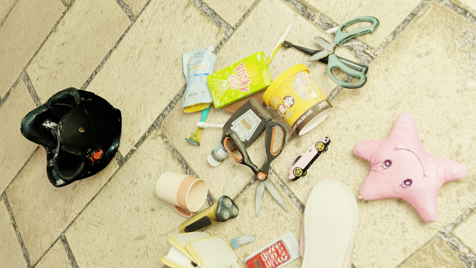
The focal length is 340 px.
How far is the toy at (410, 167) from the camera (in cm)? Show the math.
Edges: (355, 144), (438, 221)
True span across the view ≈ 21.0 cm
Span in pixels = √((438 − 355)² + (221 − 144)²) = 113 px
Depth = focal length × true span ÷ span in pixels = 340 × 21.0 ÷ 113 = 63.2 cm
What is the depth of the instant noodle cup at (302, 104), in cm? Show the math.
Edges: (277, 77), (322, 121)
True span across the view ≈ 13.7 cm
Span in pixels = √((322 − 277)² + (121 − 77)²) = 63 px
Depth = focal length × true span ÷ span in pixels = 340 × 13.7 ÷ 63 = 73.9 cm
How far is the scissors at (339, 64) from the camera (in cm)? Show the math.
Edges: (362, 16), (346, 88)
True span across the view ≈ 15.7 cm
Span in pixels = √((362 − 346)² + (88 − 16)²) = 74 px
Depth = focal length × true span ÷ span in pixels = 340 × 15.7 ÷ 74 = 72.1 cm
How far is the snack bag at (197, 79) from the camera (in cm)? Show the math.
Edges: (199, 48), (198, 110)
True span across the view ≈ 16.7 cm
Span in pixels = √((199 − 198)² + (110 − 48)²) = 62 px
Depth = focal length × true span ÷ span in pixels = 340 × 16.7 ÷ 62 = 91.6 cm
